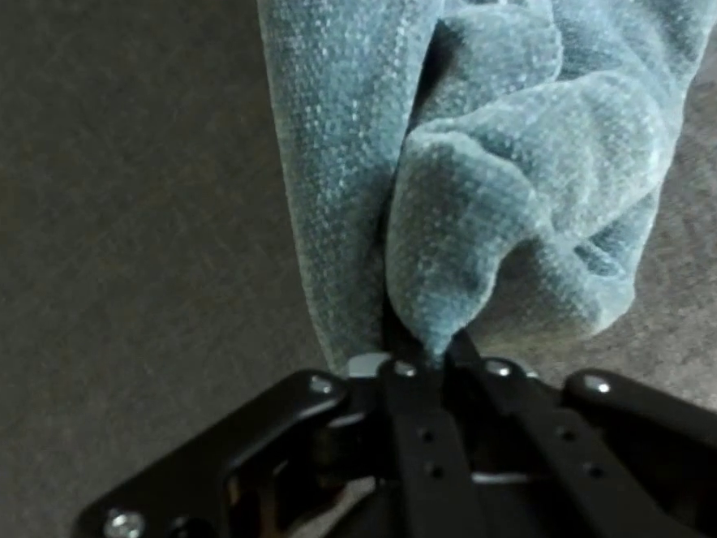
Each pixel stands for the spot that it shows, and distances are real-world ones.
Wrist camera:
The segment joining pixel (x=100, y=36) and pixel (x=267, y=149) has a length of 0.15 m.
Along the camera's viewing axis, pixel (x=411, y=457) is 0.09 m out.
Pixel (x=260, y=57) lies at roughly 0.41 m from the camera.
